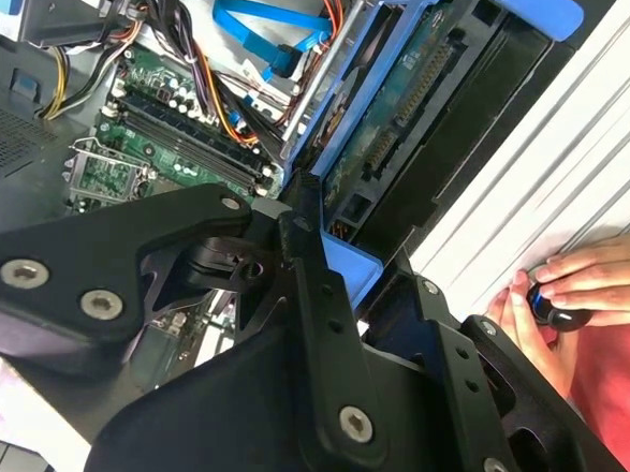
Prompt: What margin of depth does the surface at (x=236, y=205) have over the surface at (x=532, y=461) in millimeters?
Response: approx. 22 mm

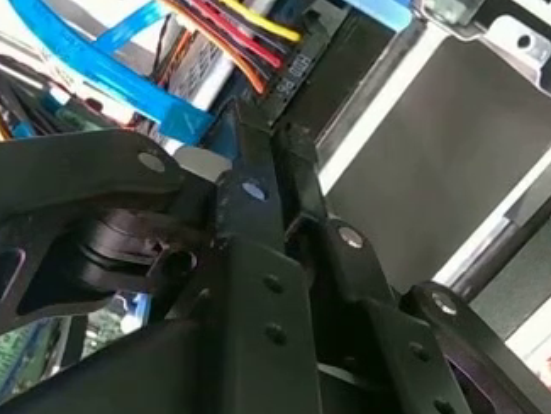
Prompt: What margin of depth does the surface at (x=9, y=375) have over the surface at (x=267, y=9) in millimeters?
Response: approx. 218 mm

